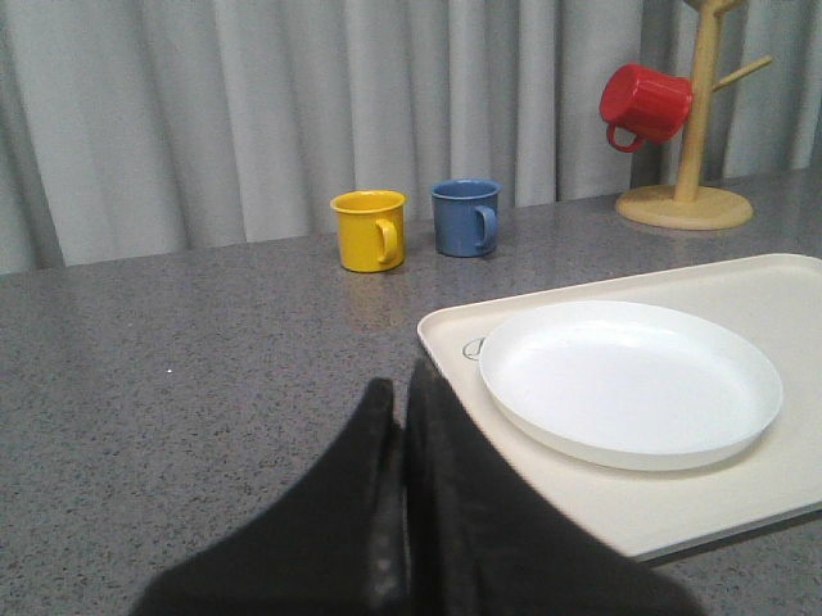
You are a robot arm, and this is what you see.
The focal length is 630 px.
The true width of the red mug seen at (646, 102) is 0.093 m.
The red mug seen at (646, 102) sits 0.671 m from the camera.
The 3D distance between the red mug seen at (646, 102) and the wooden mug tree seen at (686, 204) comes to 0.153 m.
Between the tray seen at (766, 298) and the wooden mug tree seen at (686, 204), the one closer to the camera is the tray.
